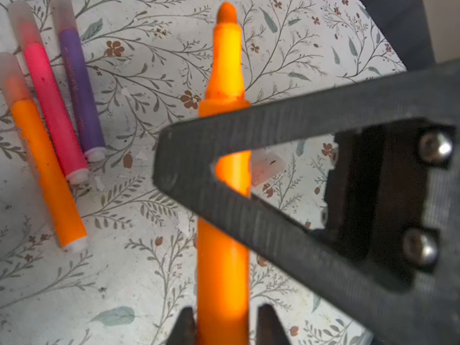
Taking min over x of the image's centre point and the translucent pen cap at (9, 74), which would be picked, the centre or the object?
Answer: The object.
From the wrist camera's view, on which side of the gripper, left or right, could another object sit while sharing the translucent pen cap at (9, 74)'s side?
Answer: Left.
